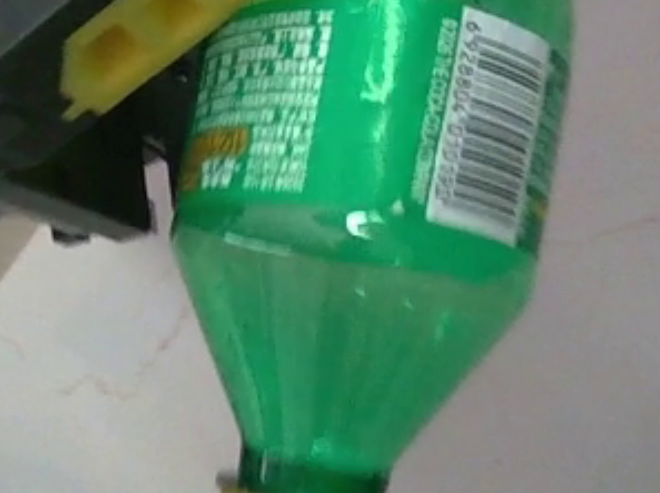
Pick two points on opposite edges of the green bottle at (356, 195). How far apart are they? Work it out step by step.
Physical size ≈ 5.7 cm
Edges: (185, 167), (540, 226)
Size in the image = √((540 − 185)² + (226 − 167)²) = 360 px
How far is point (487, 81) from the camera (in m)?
0.13
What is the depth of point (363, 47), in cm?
12.8
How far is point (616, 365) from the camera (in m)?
0.38
